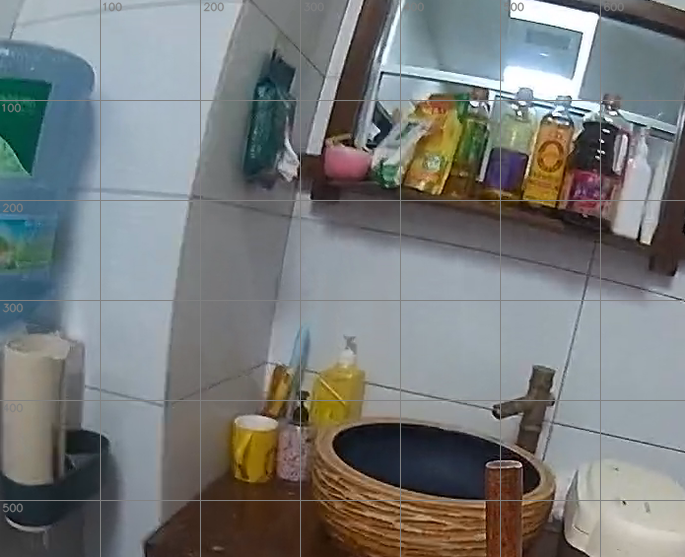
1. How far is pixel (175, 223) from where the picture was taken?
about 85.9 cm
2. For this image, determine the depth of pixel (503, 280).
about 113.9 cm
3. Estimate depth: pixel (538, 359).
about 112.1 cm
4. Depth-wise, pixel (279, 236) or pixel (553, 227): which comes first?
pixel (553, 227)
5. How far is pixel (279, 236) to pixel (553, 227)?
about 52.4 cm
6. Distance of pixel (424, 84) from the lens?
about 119.1 cm
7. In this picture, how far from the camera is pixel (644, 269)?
about 106.9 cm
